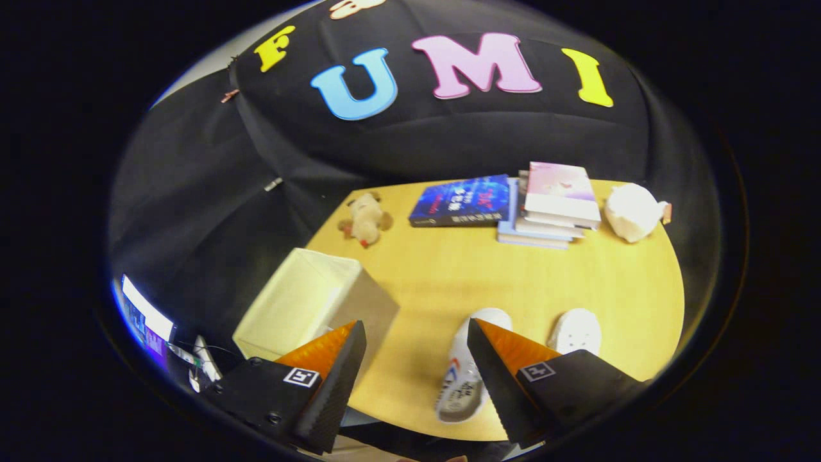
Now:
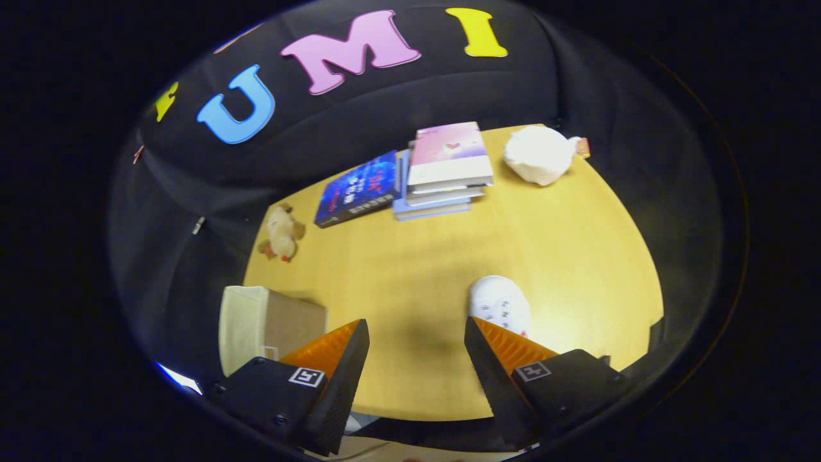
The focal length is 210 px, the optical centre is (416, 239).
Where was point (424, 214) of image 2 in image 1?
[525, 242]
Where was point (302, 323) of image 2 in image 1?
[375, 313]
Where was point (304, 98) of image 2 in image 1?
[425, 97]
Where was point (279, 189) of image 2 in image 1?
[370, 178]
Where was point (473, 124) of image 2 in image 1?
[582, 170]
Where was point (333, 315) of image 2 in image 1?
[405, 313]
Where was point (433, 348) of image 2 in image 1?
hidden
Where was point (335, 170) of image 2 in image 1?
[435, 176]
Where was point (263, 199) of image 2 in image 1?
[349, 182]
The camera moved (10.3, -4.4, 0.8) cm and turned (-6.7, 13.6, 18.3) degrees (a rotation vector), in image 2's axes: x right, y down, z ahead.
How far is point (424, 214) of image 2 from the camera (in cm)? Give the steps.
Same point in image 1: (525, 242)
Lens distortion: too large to triangulate
Depth by eye ~ 45.3 cm
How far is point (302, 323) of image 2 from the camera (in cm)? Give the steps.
Same point in image 1: (375, 313)
Lens distortion: too large to triangulate
Depth by eye ~ 31.9 cm
